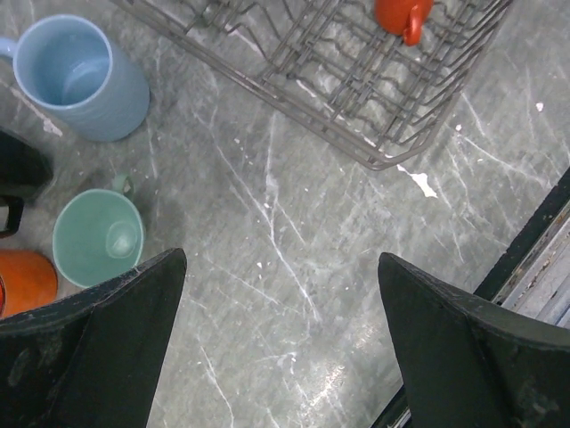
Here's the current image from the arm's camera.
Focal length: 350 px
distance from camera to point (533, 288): 402 millimetres
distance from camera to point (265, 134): 406 millimetres
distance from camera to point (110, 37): 409 millimetres
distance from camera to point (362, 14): 422 millimetres
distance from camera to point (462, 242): 405 millimetres
